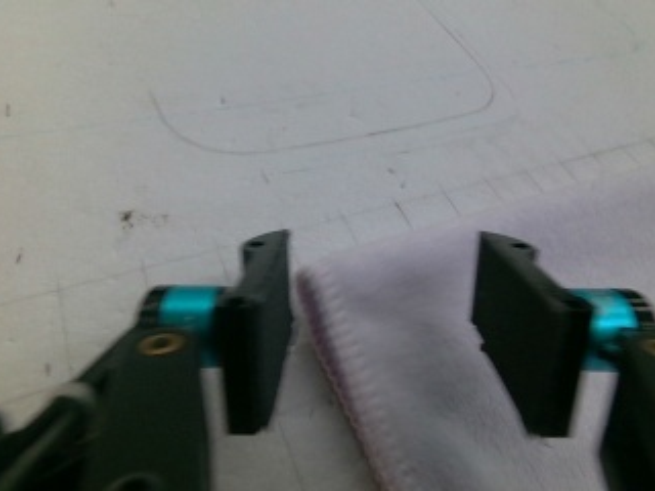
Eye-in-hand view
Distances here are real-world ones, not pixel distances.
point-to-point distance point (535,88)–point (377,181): 4.3 inches
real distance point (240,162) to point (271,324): 3.2 inches
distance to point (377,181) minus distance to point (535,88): -2.1 inches
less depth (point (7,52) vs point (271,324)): point (271,324)
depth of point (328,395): 4.1 inches
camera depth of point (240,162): 5.7 inches
